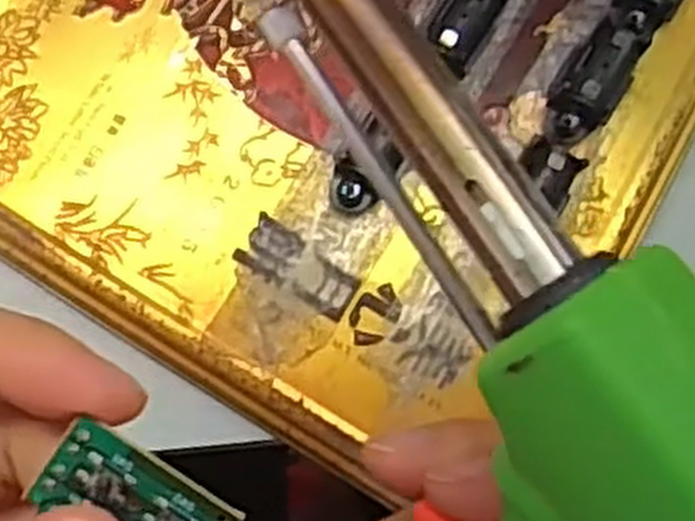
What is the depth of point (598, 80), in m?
0.273
